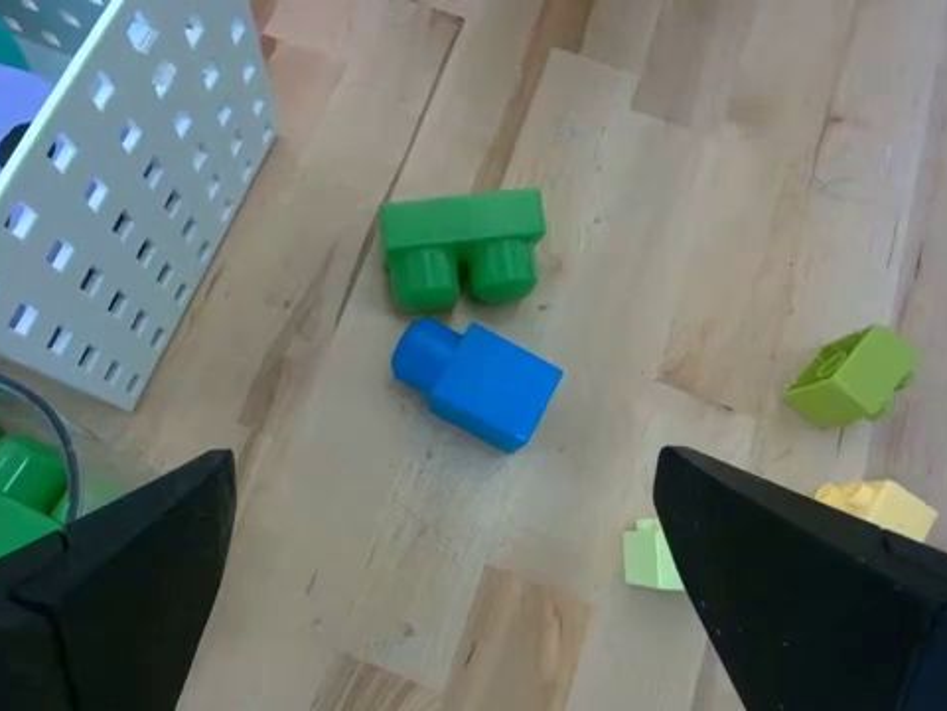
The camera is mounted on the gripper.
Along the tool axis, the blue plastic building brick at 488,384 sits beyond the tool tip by 4.6in.
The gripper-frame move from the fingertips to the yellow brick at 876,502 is 6.3in right, 2.6in down and 3.8in forward.
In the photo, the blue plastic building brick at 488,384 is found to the right of the gripper.
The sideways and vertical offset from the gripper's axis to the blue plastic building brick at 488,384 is 0.9in right and 1.2in down.
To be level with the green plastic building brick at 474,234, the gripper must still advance 5.9in.
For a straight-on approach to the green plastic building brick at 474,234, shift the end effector 0.8in right and 0.7in up.
